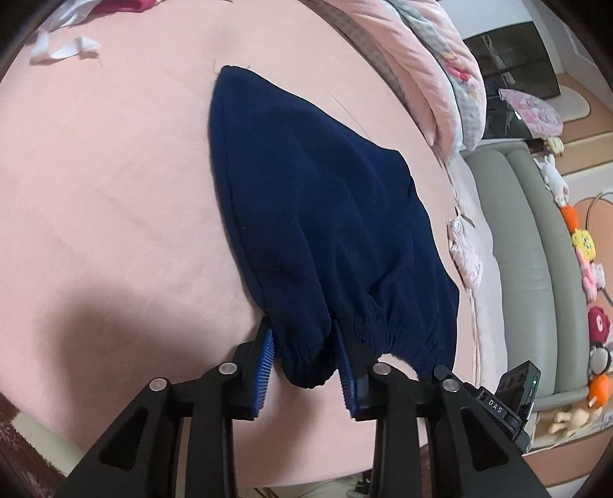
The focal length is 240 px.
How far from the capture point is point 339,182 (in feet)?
0.513

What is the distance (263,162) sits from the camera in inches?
4.71

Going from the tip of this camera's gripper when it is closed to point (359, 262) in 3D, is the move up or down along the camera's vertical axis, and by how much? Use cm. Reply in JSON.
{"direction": "up", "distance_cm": 3.4}

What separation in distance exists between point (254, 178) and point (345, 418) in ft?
0.534

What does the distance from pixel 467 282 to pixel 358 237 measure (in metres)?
0.474

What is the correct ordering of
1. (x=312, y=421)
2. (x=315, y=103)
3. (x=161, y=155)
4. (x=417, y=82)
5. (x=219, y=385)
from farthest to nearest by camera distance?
1. (x=417, y=82)
2. (x=315, y=103)
3. (x=312, y=421)
4. (x=161, y=155)
5. (x=219, y=385)

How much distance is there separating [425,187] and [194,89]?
0.418 metres

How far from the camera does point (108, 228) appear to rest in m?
0.071

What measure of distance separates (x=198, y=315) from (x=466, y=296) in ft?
1.974

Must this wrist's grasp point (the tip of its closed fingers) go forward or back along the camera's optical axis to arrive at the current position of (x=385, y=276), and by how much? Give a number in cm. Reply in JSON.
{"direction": "forward", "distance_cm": 3.8}

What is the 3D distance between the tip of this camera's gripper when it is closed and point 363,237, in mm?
70

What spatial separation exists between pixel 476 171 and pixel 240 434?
147.1cm

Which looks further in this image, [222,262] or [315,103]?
[315,103]

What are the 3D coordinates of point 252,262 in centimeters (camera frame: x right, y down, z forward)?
(-2.4, 0.0, 10.9)

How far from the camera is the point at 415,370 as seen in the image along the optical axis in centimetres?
19.6

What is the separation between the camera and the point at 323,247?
131 millimetres

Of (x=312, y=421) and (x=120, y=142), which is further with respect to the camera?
(x=312, y=421)

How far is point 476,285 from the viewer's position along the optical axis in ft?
1.534

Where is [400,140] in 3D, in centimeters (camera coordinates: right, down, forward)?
(18.2, -22.4, 36.6)

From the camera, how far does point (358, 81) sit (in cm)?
31.4

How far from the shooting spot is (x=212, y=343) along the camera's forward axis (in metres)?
0.093

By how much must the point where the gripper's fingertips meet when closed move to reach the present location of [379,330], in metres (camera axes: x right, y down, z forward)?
(0.056, 0.015, 0.028)

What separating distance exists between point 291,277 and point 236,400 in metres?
0.063

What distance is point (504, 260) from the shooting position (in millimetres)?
771

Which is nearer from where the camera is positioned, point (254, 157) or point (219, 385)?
point (219, 385)

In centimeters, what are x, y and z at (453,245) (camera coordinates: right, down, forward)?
(32.5, -3.4, 43.1)

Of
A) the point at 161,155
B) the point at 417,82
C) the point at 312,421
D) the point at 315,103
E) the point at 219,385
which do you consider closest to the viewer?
the point at 219,385
